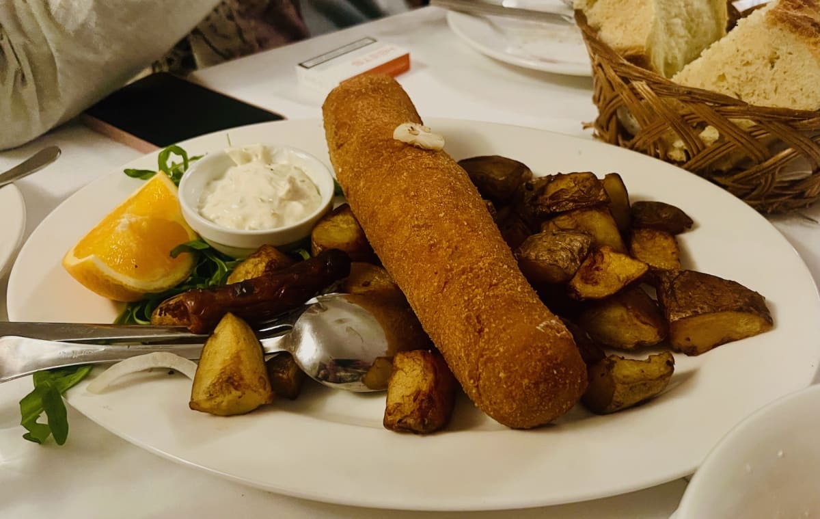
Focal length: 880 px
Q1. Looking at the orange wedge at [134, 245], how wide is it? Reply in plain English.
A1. From the image, the width of the orange wedge at [134, 245] is estimated at 5 cm.

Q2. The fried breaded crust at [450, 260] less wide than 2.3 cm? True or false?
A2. false

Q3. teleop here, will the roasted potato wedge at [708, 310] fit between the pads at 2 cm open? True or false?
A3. false

